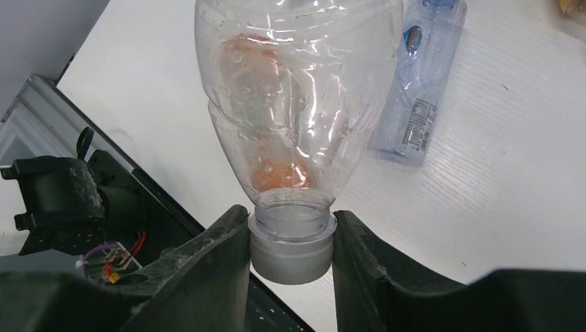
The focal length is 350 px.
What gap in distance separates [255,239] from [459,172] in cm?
26.8

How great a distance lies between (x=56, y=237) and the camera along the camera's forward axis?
31.6cm

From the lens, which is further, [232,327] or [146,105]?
[146,105]

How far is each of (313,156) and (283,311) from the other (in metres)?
0.279

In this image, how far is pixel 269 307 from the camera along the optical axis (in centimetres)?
37.3

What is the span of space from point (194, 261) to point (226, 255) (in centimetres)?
1.0

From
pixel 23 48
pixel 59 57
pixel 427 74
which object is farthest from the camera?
pixel 59 57

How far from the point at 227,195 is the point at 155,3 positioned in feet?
0.942

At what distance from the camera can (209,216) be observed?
1.352ft

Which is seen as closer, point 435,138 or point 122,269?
point 435,138

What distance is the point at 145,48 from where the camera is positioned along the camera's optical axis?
0.477m

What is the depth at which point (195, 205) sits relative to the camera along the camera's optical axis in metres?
0.420

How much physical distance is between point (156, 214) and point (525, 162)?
39.8cm

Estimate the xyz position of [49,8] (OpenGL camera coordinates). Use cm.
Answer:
(-34.1, 22.0, -49.5)

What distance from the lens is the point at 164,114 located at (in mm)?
453

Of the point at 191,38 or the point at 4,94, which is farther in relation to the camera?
the point at 4,94

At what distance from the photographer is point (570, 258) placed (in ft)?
0.961

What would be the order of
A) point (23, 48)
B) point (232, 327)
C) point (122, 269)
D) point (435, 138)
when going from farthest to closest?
point (23, 48)
point (122, 269)
point (435, 138)
point (232, 327)

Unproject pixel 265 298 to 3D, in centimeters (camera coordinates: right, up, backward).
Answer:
(-2.9, -14.3, -37.6)

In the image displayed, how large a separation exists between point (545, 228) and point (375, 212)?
0.148 metres

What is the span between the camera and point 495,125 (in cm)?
32.6

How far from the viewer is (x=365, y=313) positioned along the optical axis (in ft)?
0.242

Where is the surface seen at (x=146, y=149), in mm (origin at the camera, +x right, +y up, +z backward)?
(-188, 21, -455)
